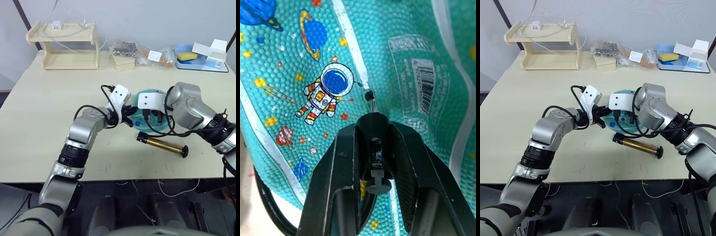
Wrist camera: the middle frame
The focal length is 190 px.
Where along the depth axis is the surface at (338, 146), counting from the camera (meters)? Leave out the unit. 0.074
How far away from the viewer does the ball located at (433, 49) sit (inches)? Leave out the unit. 3.1
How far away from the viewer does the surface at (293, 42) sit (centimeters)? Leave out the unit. 8.8
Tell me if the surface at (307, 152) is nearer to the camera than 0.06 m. No
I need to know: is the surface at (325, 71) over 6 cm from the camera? Yes
